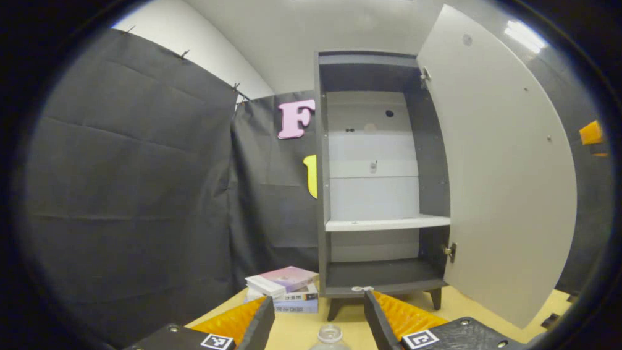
[INFO] more remote of pixel 255,219 and the cabinet at 380,170: pixel 255,219
[INFO] more remote of pixel 277,75 and pixel 339,114: pixel 277,75
[INFO] more remote of pixel 226,124 and pixel 469,123: pixel 226,124
